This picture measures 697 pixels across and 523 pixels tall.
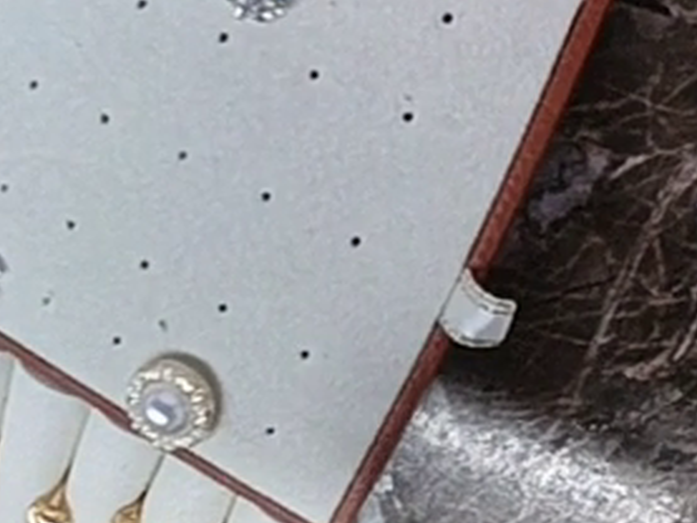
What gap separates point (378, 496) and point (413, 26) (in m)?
0.09

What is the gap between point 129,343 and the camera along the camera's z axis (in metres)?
0.13

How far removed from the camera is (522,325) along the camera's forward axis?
0.461ft

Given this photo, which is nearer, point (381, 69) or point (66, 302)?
point (381, 69)

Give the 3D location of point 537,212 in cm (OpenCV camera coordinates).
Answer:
(3.0, -0.8, 13.6)

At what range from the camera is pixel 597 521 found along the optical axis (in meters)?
0.14

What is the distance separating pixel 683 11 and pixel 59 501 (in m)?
0.14

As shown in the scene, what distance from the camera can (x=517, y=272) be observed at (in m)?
0.14

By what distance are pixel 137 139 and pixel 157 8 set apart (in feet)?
0.07

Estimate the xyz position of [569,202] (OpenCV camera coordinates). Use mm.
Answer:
(35, -9, 134)

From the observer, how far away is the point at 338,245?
12.0 centimetres

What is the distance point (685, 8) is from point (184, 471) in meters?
0.11

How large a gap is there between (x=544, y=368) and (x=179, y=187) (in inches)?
2.61

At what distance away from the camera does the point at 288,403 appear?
0.420 ft

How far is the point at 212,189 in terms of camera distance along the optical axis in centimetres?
12.4

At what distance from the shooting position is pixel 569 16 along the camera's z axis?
0.10 m

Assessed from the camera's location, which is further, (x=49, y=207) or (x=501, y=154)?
(x=49, y=207)

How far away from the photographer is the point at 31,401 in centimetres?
14.2

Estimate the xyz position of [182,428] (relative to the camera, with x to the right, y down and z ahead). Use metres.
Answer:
(-0.025, 0.026, 0.131)

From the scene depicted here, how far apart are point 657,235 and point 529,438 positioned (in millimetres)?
40
